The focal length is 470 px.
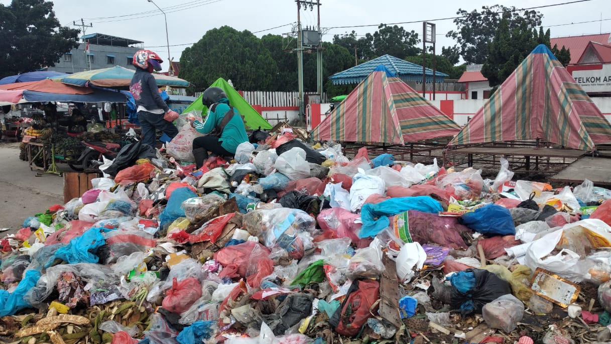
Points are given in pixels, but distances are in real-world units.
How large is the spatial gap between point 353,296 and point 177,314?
126 cm

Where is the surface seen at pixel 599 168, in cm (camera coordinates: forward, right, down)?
(519, 326, -3)

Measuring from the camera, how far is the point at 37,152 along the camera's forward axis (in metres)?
9.54

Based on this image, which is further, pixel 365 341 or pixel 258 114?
pixel 258 114

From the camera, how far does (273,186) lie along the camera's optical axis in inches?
191

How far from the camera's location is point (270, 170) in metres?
5.26

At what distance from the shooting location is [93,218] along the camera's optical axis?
4877mm

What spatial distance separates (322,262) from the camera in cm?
327

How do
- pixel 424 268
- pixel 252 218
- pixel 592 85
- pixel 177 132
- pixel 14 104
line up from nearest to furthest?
pixel 424 268, pixel 252 218, pixel 177 132, pixel 14 104, pixel 592 85

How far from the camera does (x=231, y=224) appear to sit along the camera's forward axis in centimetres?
406

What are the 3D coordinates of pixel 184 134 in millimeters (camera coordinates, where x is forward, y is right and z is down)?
(6535, -1692, -527)

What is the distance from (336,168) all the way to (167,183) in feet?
6.47

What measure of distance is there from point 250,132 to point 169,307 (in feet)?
18.9

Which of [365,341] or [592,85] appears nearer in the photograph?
[365,341]

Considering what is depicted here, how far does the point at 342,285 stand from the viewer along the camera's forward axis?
3.04 metres

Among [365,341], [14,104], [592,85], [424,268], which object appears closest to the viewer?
[365,341]

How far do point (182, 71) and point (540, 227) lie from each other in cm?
2626

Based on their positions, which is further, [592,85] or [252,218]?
[592,85]

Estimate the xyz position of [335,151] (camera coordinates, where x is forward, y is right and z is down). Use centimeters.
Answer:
(654, 41, -28)

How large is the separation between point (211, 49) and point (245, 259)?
2399 centimetres

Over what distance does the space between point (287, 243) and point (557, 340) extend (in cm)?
198

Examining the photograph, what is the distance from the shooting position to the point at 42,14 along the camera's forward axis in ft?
69.5

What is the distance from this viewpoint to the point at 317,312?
2899mm
